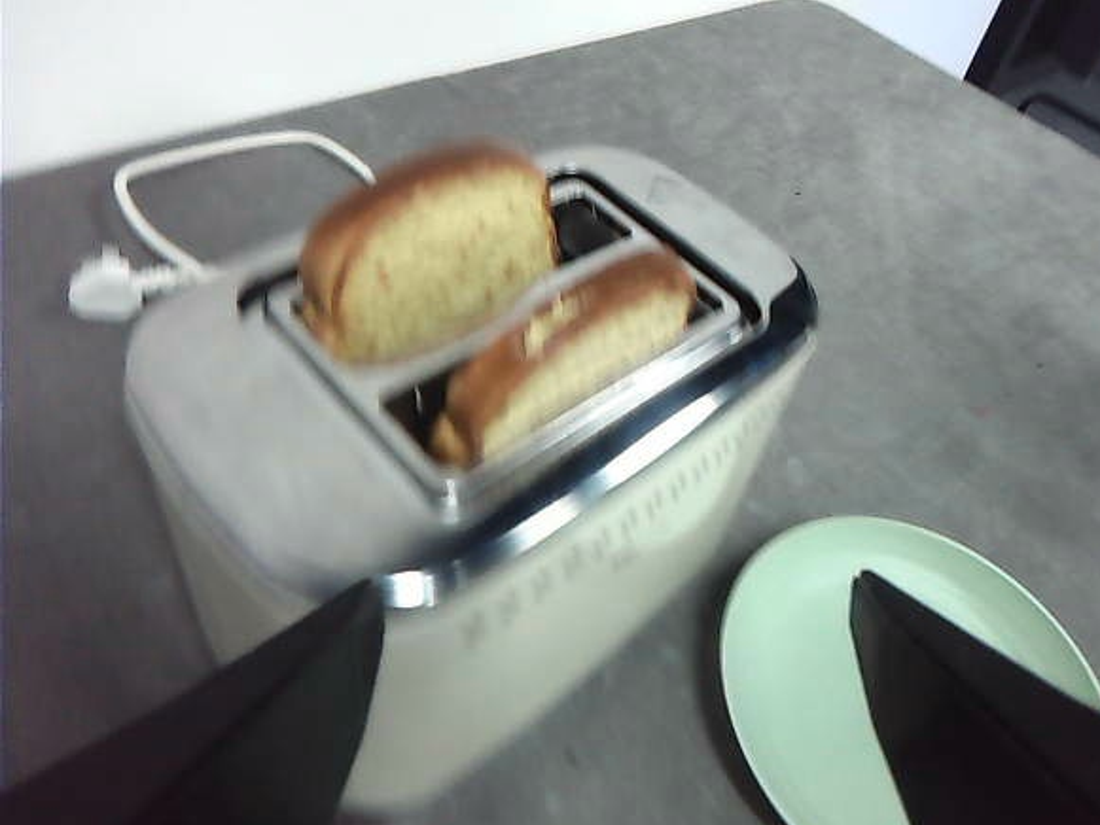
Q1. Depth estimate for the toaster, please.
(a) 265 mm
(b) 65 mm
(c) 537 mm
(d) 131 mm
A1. a

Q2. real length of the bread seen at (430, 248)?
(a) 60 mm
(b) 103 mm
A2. b

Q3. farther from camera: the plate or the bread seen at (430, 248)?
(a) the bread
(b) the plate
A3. b

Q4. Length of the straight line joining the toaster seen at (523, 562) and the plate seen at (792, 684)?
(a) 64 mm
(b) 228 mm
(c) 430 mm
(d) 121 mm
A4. b

